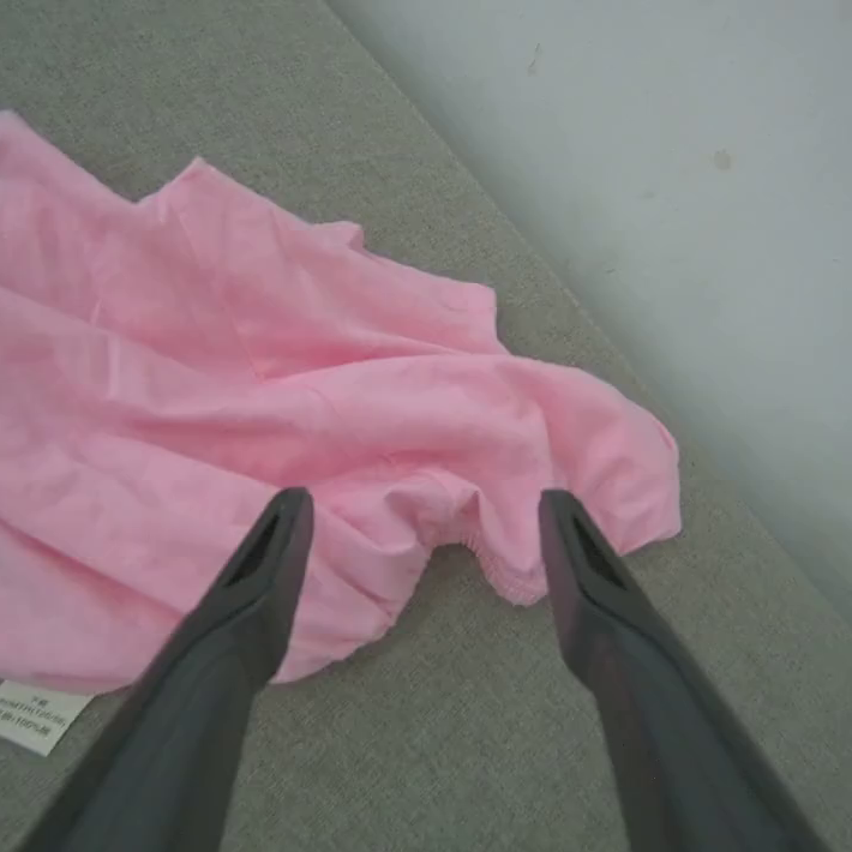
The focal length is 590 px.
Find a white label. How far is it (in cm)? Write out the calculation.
Location: (27, 712)
Endpoints: (15, 743), (41, 688)
Span in the image = √((41 − 15)² + (743 − 688)²) = 61 px
Real span ≈ 1.9 cm
Depth = focal length × real span ÷ span in the image = 590 × 1.9 ÷ 61 = 18.4 cm
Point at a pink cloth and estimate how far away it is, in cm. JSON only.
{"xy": [112, 361], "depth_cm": 21.4}
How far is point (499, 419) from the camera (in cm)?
24.3
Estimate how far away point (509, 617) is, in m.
0.256
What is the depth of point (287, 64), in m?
0.323
